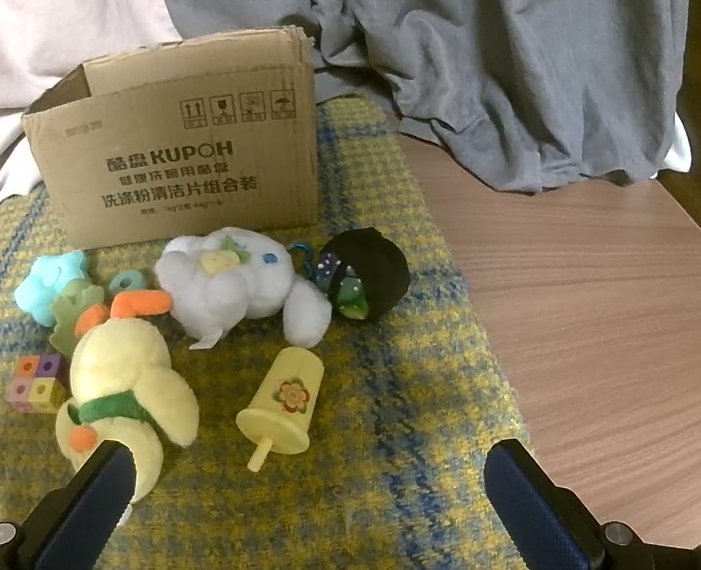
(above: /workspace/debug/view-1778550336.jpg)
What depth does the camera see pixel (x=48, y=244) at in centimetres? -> About 35.8 centimetres.
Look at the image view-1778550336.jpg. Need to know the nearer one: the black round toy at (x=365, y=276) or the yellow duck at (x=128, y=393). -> The yellow duck.
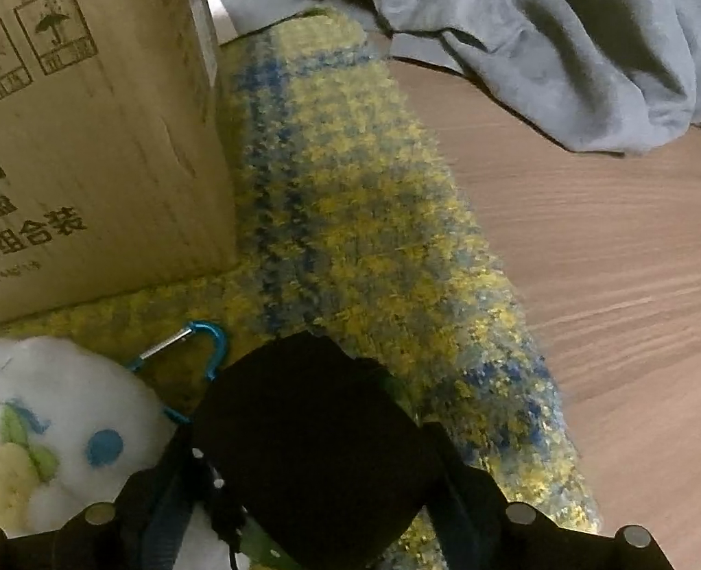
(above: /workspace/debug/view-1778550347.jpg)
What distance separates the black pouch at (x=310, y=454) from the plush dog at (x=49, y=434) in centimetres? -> About 7.1 centimetres.
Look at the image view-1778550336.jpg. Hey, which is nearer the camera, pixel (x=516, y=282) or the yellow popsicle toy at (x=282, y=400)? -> The yellow popsicle toy at (x=282, y=400).
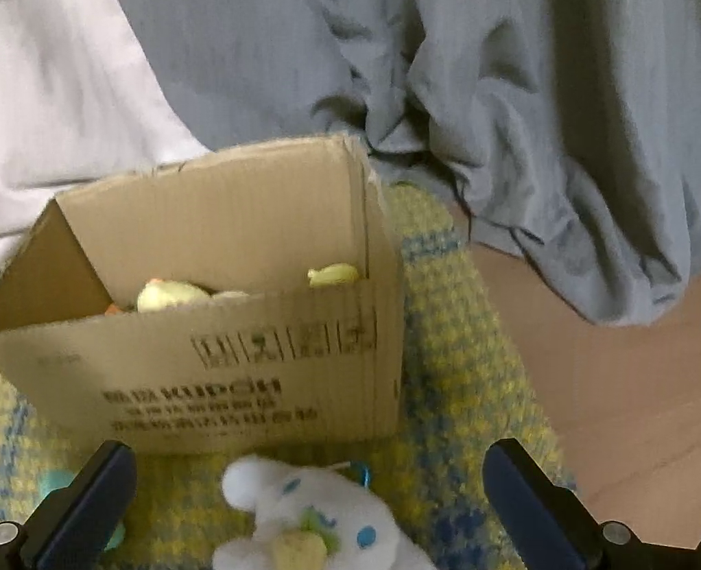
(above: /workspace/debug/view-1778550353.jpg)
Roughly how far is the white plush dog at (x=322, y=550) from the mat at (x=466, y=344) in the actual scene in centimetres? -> About 20.1 centimetres.
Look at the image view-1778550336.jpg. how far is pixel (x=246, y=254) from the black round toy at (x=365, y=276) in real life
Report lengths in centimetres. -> About 7.8 centimetres.
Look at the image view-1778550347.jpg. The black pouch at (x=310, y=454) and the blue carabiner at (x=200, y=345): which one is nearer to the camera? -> The black pouch.
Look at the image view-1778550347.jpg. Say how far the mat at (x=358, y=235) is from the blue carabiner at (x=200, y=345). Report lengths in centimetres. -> About 8.1 centimetres.
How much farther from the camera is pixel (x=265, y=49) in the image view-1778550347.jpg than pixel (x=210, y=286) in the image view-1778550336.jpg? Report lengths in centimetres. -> 6.5 centimetres.
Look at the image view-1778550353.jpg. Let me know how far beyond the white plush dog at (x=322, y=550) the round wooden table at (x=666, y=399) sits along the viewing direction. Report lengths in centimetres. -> About 10.0 centimetres.
